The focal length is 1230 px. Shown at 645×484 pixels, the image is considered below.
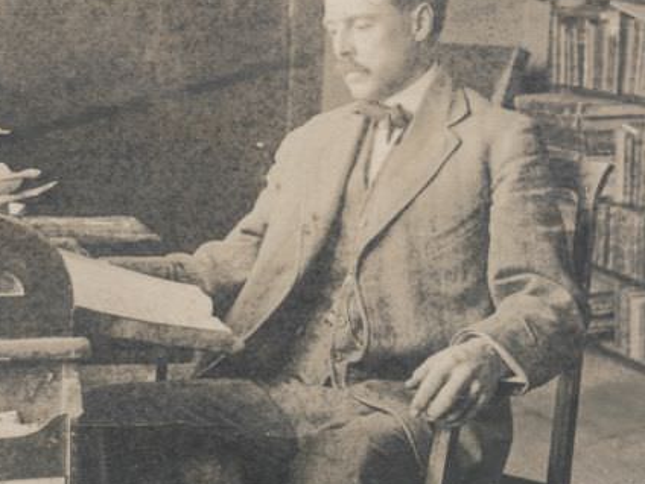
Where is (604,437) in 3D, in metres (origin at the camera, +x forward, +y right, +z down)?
(2.96, 0.67, 0.46)

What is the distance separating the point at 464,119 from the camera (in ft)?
5.69

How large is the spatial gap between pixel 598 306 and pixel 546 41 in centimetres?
166

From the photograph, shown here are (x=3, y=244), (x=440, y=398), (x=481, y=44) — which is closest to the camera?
(x=3, y=244)

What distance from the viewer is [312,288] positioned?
69.0 inches

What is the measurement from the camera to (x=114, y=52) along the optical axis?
5.83ft

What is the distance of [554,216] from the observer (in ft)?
5.65

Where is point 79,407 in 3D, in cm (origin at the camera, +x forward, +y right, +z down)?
(134, -26, 18)

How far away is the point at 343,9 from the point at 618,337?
212 cm

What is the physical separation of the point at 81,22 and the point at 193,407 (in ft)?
1.87

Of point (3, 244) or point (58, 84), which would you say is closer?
point (3, 244)

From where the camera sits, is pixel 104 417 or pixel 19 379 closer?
pixel 19 379

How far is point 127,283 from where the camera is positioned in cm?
158

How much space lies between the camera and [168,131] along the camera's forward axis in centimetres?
181

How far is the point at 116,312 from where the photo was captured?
141 cm

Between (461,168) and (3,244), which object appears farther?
(461,168)

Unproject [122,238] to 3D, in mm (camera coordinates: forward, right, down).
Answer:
(1765, -285, -6)

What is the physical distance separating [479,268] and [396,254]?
0.12 metres

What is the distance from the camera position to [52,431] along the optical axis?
52.4 inches

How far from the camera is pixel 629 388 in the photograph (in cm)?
340

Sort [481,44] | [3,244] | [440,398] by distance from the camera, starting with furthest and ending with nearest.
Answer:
[481,44]
[440,398]
[3,244]

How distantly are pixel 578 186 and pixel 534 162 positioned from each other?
0.11 meters

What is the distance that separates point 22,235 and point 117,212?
49 centimetres
